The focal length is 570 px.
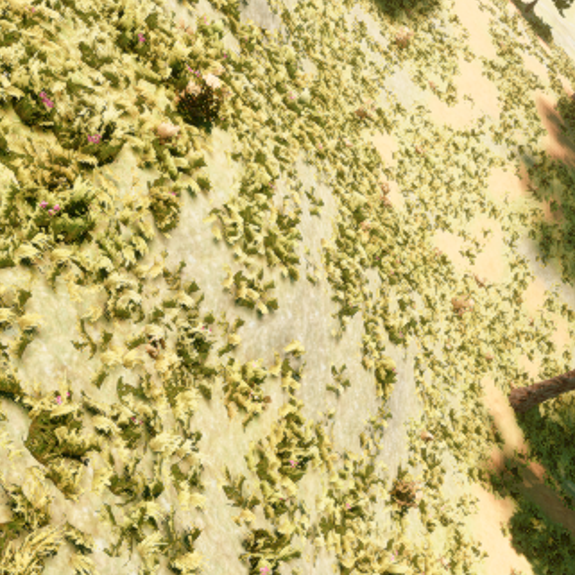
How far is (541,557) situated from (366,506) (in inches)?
305

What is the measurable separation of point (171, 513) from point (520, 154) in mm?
22959

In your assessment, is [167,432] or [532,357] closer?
[167,432]

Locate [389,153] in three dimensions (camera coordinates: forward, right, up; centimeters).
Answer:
(2029, 374, 472)

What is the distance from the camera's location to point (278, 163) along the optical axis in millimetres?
10716

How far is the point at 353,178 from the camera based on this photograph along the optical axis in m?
15.9

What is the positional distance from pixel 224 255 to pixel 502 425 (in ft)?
45.6

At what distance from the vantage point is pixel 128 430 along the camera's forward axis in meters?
5.50

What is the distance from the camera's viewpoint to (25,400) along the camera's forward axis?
14.9ft

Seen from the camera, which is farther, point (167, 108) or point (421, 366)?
point (421, 366)

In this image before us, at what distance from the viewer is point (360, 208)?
46.2 ft

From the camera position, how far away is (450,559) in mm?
13163

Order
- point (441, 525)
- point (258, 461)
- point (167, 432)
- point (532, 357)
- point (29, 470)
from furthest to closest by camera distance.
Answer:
1. point (532, 357)
2. point (441, 525)
3. point (258, 461)
4. point (167, 432)
5. point (29, 470)

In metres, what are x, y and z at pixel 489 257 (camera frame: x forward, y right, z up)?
(21.48, 7.94, 1.15)

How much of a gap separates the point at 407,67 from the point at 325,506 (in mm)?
19142

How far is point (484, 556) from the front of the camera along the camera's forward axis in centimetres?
1409

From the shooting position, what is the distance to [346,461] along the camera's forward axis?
10737 millimetres

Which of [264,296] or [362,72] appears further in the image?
[362,72]

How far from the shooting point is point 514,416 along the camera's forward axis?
1914 centimetres

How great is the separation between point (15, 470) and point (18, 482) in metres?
0.09

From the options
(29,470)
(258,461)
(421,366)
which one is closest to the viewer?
(29,470)

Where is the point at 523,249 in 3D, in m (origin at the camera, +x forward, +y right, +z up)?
(22.35, 9.70, 1.50)

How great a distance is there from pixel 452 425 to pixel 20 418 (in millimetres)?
13769
